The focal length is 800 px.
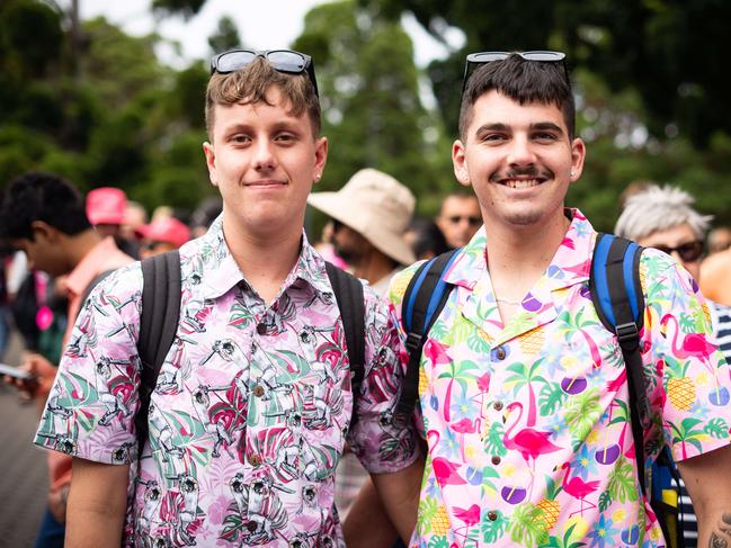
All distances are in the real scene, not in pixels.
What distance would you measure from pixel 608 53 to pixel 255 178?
32.5 feet

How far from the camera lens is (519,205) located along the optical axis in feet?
7.62

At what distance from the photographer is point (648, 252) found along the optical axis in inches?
88.4

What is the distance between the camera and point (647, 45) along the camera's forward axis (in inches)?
406

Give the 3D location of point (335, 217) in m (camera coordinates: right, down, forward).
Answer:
(-0.16, -0.30, 4.33)

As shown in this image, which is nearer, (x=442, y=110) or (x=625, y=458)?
(x=625, y=458)

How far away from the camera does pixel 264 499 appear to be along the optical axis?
219 cm

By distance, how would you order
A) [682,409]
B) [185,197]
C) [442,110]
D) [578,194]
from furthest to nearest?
1. [578,194]
2. [185,197]
3. [442,110]
4. [682,409]

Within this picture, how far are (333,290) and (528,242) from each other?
2.01ft

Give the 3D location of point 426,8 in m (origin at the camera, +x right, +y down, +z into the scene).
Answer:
(0.85, -3.69, 11.13)

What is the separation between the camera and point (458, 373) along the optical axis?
7.64 ft

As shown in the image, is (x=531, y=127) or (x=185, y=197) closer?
(x=531, y=127)

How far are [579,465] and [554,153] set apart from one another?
89cm

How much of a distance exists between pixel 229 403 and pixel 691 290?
4.23ft

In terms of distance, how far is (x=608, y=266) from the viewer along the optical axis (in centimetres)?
227

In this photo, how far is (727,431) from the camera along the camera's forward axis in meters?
2.07

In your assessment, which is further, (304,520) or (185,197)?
(185,197)

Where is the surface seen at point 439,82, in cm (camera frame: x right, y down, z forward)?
(102, -262, 1097)

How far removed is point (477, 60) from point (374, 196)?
1.98 metres

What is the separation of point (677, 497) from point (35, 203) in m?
3.20

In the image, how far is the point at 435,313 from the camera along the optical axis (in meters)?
2.48

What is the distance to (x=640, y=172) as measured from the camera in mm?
24406

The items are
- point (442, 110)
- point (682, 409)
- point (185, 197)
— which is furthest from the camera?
point (185, 197)
